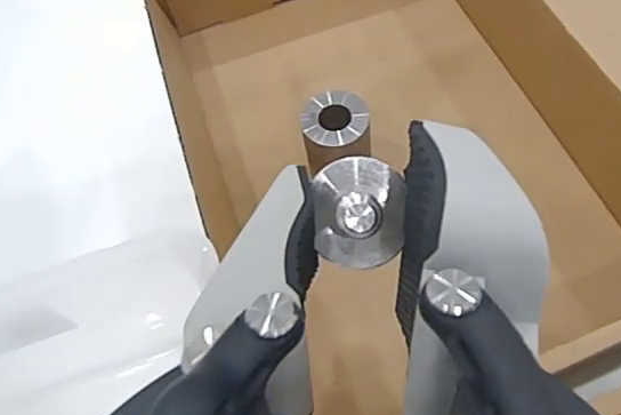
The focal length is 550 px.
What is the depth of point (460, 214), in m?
0.10
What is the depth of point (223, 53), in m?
0.39
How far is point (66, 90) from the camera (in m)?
0.39
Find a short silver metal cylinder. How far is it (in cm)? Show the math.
Pixel: (332, 118)
Edge pixels: (303, 135), (369, 125)
Size in the image = √((369 − 303)² + (135 − 125)²) = 67 px
True size ≈ 3.6 cm
Depth = focal length × true size / size in the image = 550 × 3.6 / 67 = 29.6 cm
